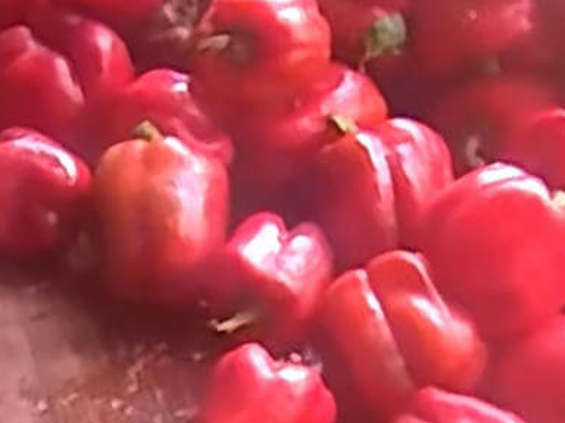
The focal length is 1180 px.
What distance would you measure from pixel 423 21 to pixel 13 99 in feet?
0.86

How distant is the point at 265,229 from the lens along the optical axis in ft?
2.21

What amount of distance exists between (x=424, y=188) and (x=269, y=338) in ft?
0.42

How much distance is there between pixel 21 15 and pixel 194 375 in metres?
0.28

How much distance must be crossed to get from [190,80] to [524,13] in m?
0.21

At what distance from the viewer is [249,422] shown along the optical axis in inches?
22.64

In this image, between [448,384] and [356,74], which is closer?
[448,384]

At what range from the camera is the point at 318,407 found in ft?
1.96

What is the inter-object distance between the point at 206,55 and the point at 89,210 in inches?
4.66

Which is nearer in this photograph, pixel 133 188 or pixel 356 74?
pixel 133 188

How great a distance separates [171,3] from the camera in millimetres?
794

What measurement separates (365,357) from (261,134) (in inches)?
7.52

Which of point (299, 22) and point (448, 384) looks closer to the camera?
point (448, 384)

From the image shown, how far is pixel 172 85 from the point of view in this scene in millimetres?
735

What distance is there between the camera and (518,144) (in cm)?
69.3

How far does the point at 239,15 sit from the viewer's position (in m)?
0.70

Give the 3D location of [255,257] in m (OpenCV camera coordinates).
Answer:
(-0.016, 0.026, 0.656)

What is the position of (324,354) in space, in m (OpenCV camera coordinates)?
(0.022, 0.077, 0.638)

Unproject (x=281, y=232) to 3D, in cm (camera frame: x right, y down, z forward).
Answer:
(-0.1, 1.2, 67.4)

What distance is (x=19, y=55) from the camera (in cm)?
71.6

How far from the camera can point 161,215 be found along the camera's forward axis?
649mm
